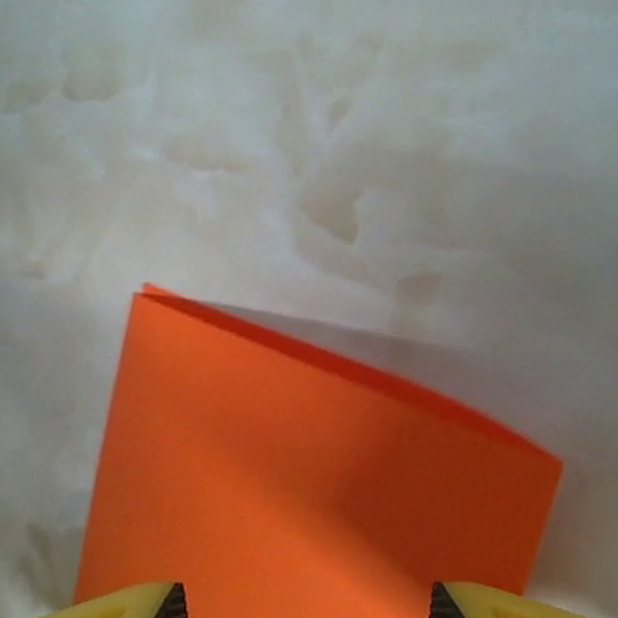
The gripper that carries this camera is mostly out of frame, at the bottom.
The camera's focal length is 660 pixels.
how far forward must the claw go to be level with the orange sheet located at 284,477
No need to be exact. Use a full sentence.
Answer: For the fingertips to be even with the orange sheet located at 284,477, the arm must advance 0.03 m.
